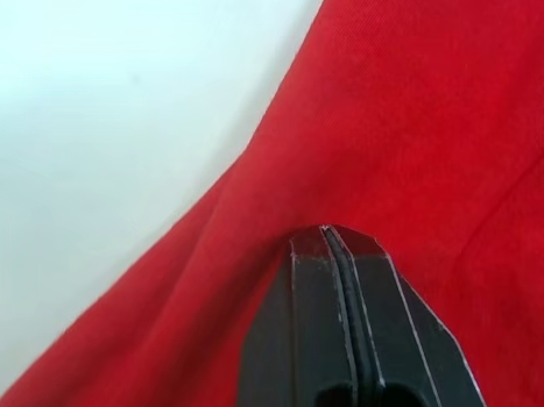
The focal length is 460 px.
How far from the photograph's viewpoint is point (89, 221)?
0.310 ft

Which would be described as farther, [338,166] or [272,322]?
[338,166]

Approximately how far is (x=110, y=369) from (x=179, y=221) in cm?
3.0

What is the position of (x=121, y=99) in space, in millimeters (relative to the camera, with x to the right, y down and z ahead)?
(-34, -24, 105)

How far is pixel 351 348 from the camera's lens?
6.0 centimetres

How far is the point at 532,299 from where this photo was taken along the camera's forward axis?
0.09m

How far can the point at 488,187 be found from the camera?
0.330 ft

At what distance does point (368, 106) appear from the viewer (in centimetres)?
9.8

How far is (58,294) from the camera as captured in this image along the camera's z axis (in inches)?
3.46

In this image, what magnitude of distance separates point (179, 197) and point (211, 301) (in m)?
0.03

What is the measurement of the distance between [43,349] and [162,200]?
3.5 cm

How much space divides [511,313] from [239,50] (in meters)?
0.08

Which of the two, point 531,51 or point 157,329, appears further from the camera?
point 531,51

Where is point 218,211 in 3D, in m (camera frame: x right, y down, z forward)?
(-0.010, 0.001, 0.086)

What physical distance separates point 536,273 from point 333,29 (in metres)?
0.07

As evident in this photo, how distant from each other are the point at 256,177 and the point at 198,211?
0.045ft

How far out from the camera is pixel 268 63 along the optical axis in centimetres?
10.6

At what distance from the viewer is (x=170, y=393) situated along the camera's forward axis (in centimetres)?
7.8

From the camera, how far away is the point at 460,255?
98 mm

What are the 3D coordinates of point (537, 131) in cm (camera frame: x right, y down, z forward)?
(6.1, -1.6, 10.4)
